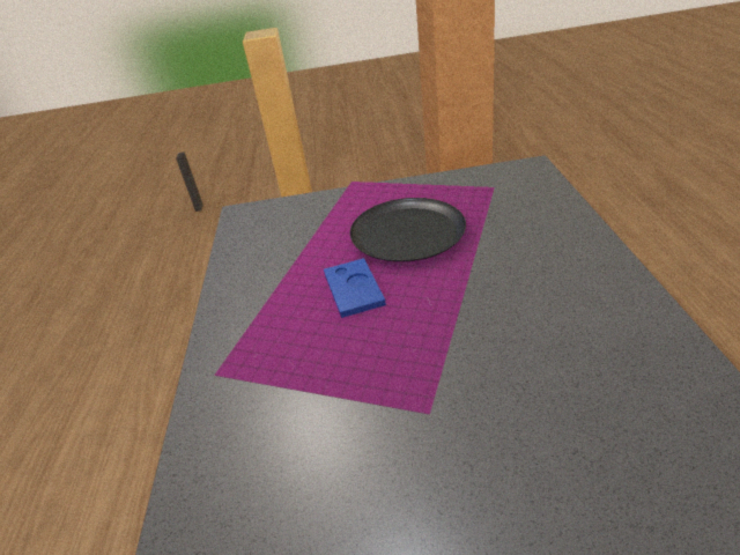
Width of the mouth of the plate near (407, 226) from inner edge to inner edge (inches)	6.3 inches
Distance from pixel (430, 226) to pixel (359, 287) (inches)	6.6 inches
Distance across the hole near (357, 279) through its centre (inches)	1.1 inches
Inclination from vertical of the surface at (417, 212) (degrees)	88 degrees
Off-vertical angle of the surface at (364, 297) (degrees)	89 degrees
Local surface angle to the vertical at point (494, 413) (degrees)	90 degrees
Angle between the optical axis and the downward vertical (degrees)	53 degrees
